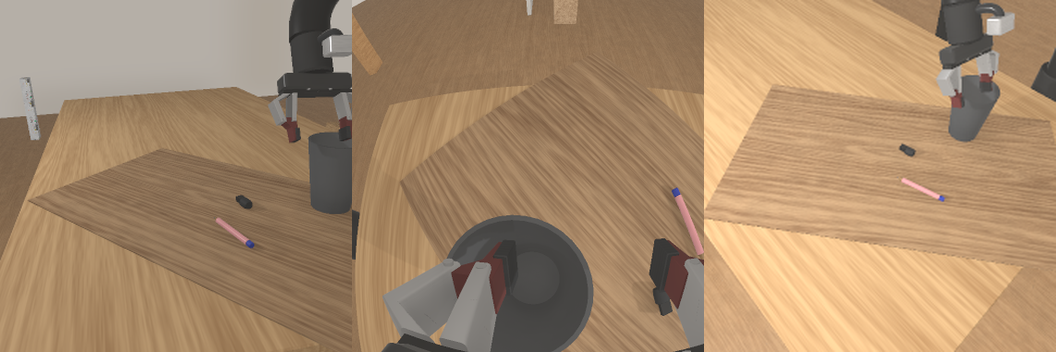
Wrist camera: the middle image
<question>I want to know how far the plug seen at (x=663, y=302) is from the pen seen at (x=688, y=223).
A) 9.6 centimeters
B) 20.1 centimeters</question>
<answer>A</answer>
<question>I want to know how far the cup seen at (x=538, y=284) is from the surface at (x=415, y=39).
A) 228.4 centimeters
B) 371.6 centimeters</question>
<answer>A</answer>
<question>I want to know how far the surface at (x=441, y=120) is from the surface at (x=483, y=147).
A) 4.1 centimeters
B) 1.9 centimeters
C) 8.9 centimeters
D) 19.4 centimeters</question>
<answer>C</answer>
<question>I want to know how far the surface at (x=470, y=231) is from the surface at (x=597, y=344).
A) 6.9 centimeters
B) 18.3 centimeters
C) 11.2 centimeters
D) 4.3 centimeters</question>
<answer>B</answer>
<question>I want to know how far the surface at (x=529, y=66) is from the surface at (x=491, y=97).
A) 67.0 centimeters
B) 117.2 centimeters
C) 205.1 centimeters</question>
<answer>B</answer>
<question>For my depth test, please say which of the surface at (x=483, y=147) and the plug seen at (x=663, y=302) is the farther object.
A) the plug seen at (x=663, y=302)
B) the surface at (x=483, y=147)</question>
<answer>B</answer>
